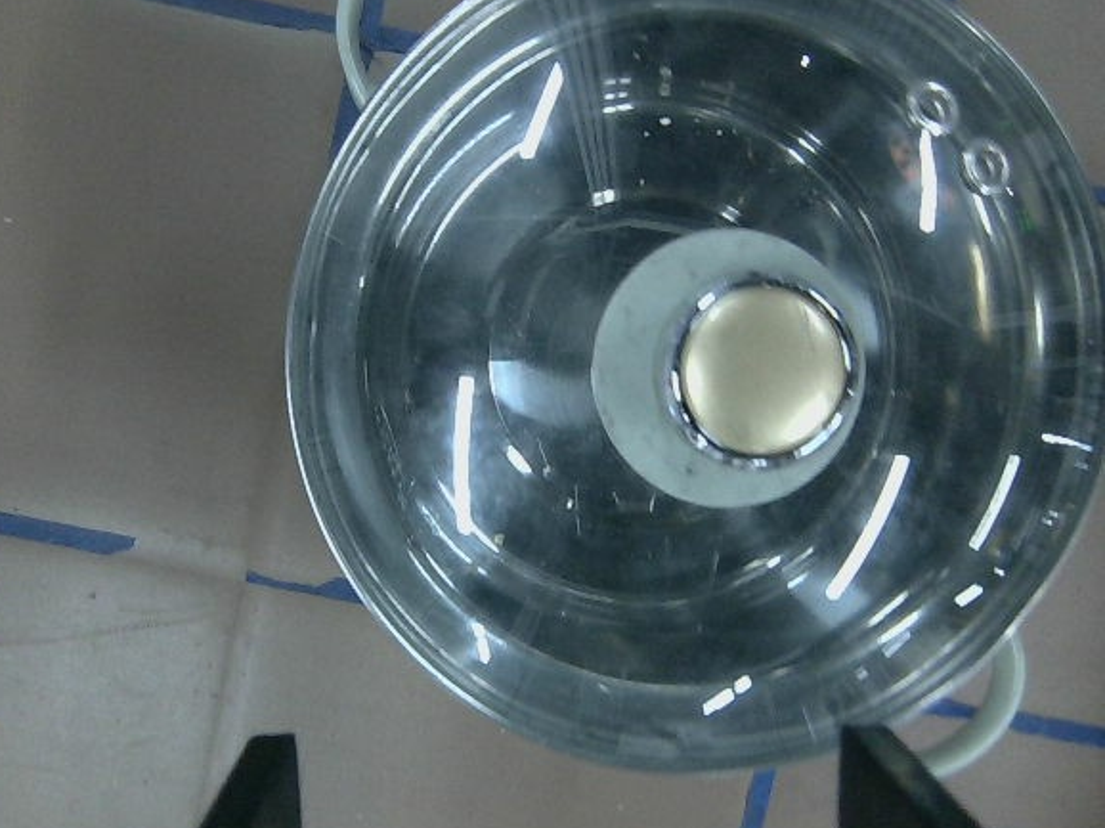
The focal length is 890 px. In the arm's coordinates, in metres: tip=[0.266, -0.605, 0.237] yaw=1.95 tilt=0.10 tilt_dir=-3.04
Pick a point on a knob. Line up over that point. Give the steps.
Knob: pixel (763, 368)
Spot straight below the gripper: (512, 551)
Gap right in the image ≈ 0.049 m
Gap up in the image ≈ 0.069 m
Image right, in the arm's axes = (cos(yaw), sin(yaw)) = (cos(1.95), sin(1.95)) = (-0.370, 0.929)
Image up, in the arm's axes = (-sin(yaw), cos(yaw)) = (-0.929, -0.370)
Move = gap right × image right + gap up × image up = 0.049 × (-0.370, 0.929) + 0.069 × (-0.929, -0.370) = (-0.082, 0.020) m
New position = tip + move = (0.266, -0.605) + (-0.082, 0.020) = (0.184, -0.585) m
Distance to move = √((-0.082)² + 0.020²) = 0.084 m
Lined up to begin with (within 0.02 m)? 0.084 ≥ 0.02, so no
